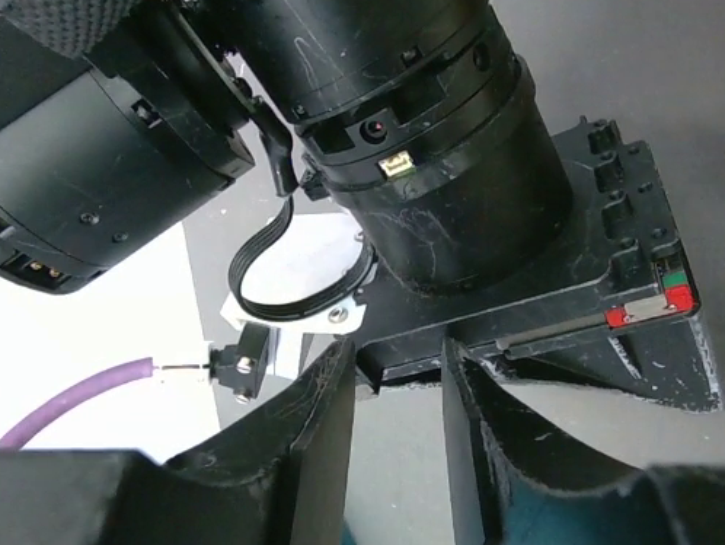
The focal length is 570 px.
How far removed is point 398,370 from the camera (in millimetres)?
164

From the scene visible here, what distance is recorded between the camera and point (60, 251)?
123 mm

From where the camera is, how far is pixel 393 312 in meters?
0.160

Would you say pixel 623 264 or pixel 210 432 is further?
pixel 210 432

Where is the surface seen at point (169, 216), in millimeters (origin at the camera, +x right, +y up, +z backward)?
(-43, 12, -129)

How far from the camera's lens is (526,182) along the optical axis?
136 mm

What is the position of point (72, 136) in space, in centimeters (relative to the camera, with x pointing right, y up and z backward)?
(-5.6, 2.6, -11.3)

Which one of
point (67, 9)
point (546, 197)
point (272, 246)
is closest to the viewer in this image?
point (67, 9)

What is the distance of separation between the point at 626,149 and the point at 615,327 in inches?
2.29

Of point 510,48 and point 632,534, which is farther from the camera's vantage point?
point 510,48

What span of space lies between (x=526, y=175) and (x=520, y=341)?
0.144ft

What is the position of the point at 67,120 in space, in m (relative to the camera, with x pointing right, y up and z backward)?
(-0.056, 0.029, -0.112)

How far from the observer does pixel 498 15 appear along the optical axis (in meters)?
0.245

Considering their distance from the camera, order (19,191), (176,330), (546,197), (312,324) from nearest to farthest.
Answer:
(19,191) → (546,197) → (312,324) → (176,330)

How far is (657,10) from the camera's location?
0.630 ft

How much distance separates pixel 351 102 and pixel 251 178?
366 millimetres

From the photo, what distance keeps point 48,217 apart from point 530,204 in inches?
4.23

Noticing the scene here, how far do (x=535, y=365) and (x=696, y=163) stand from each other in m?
0.091

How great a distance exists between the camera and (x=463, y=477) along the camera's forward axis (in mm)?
85

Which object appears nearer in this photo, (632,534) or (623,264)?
(632,534)

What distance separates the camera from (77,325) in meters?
0.607

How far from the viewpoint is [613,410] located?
238 mm

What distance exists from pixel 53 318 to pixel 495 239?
0.574m
